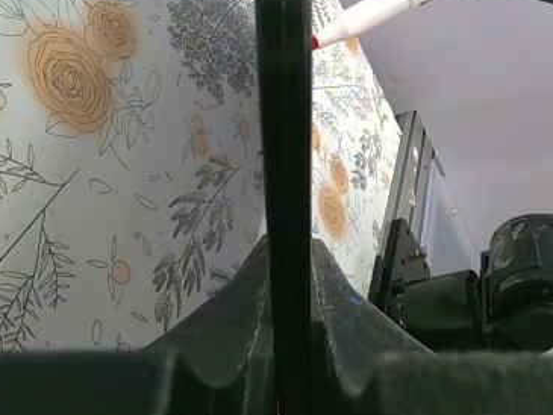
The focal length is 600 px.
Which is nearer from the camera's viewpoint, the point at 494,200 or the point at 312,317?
the point at 312,317

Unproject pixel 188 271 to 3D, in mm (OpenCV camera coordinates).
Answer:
(-38, 28, 262)

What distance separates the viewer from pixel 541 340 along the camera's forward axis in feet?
1.216

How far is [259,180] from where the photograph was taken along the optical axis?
1.100ft

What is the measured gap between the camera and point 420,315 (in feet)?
1.398

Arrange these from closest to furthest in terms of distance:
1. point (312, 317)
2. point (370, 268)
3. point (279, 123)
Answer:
point (279, 123) < point (312, 317) < point (370, 268)

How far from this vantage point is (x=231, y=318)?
3.66 inches

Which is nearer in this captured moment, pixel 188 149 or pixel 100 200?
pixel 100 200

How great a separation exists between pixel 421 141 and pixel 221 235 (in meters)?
0.426

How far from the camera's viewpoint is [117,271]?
8.93 inches

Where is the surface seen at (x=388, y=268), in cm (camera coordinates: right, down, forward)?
(8.7, 4.7, 46.1)

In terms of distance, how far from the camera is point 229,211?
0.987 feet

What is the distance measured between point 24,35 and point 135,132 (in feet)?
0.193

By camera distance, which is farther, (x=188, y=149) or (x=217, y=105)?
(x=217, y=105)

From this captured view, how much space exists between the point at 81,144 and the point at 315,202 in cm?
19.4

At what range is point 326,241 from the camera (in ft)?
1.281

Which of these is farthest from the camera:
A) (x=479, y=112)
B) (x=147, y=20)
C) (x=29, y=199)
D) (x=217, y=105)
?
(x=479, y=112)

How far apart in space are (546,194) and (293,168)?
694 mm

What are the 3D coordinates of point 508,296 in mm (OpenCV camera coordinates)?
(146, 56, 370)

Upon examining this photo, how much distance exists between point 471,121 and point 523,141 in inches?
2.46

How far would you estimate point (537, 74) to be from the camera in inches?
23.58

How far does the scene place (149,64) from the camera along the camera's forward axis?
0.903 ft

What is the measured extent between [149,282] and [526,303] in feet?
0.807
